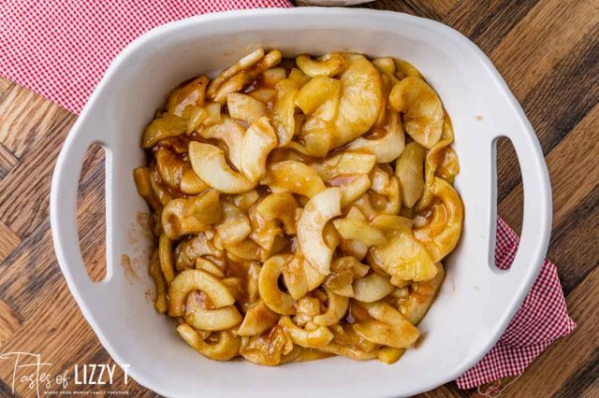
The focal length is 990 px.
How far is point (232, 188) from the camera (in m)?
0.666
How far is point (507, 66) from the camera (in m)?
0.724
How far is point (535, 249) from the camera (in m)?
0.633
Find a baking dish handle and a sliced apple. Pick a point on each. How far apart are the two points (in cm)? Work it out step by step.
Baking dish handle: at (530, 216), depth ≈ 63.8 cm
Sliced apple: at (357, 100), depth ≈ 66.3 cm
Offset across the image ≈ 13.4 cm
Depth offset = 66.3 − 63.8 = 2.5 cm
Distance = √(offset across the image² + depth offset²) = √(13.4² + 2.5²) = 13.6 cm
